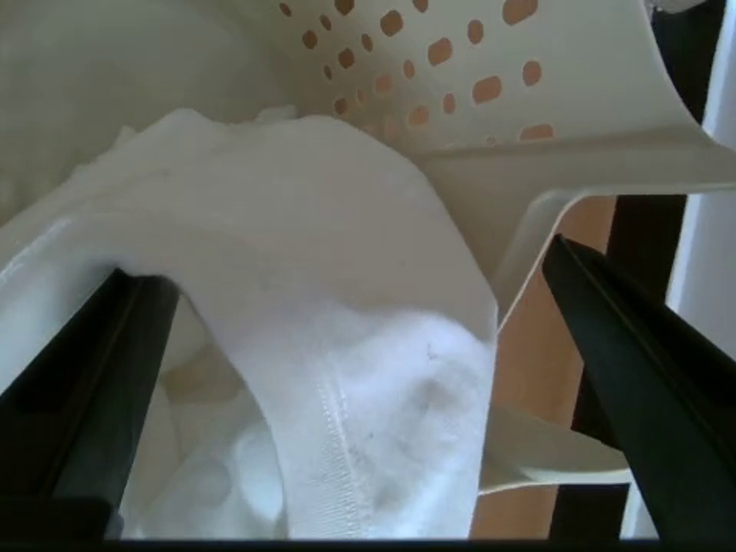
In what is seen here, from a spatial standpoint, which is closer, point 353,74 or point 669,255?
point 353,74

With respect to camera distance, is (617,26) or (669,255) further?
(669,255)

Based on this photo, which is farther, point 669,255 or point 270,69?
point 669,255

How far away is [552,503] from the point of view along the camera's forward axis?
27.07 inches

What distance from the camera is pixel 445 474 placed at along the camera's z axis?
156 mm

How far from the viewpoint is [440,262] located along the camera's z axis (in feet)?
0.711

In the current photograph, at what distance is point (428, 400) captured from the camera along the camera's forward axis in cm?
16.0

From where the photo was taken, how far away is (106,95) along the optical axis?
0.410 m

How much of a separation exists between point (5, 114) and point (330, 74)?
27.5 cm

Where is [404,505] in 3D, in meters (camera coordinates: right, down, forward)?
(0.010, 0.067, 0.146)

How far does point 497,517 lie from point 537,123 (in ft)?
1.797

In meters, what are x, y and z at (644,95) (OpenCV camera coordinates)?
(0.125, -0.082, 0.235)

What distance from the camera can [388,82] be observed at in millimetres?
382

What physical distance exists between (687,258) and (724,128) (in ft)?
0.508

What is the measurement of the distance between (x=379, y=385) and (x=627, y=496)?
22.86 inches

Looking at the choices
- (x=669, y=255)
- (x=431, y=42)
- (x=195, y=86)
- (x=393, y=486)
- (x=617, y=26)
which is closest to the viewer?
(x=393, y=486)

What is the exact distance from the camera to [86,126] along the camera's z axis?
1.338ft

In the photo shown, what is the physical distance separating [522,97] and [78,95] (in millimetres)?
356

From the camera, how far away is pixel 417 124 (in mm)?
369

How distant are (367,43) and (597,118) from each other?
0.201 m

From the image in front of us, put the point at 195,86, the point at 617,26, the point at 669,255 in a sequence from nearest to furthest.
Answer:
the point at 617,26 → the point at 195,86 → the point at 669,255

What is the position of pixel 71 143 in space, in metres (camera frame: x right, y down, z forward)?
(-0.255, -0.114, 0.405)

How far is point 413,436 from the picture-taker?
154 millimetres
